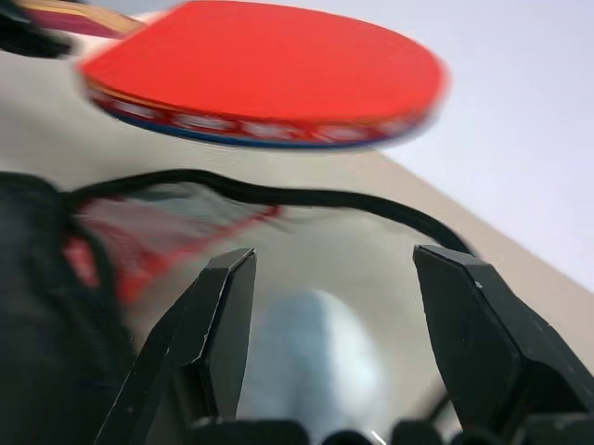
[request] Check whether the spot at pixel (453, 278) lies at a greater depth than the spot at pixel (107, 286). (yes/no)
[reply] no
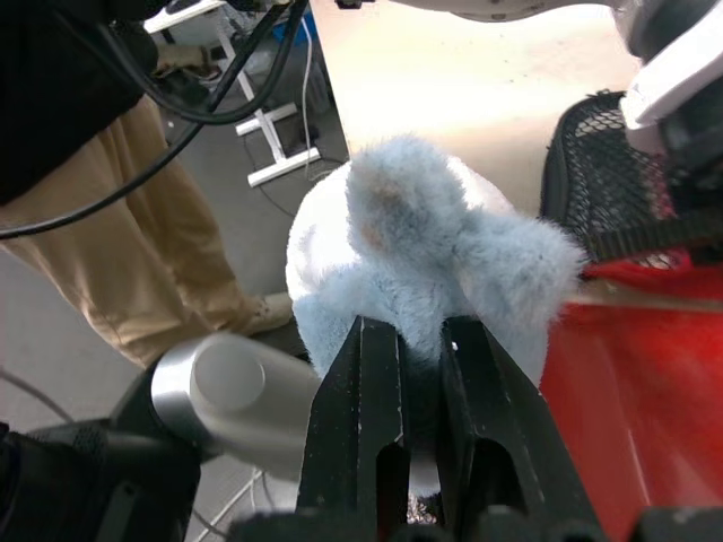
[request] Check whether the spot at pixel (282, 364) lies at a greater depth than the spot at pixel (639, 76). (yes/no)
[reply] yes
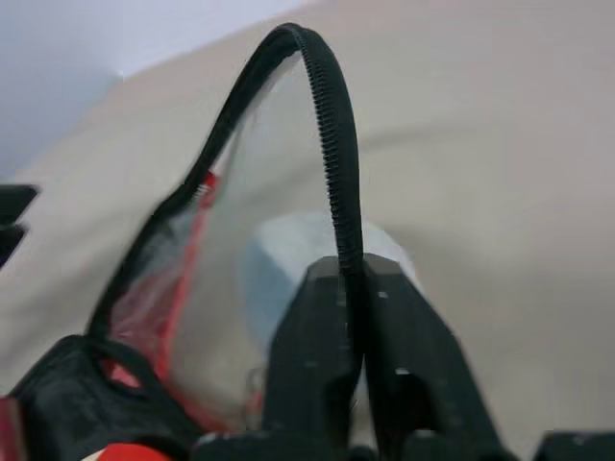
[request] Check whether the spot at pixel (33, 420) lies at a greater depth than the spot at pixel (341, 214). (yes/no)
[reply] yes
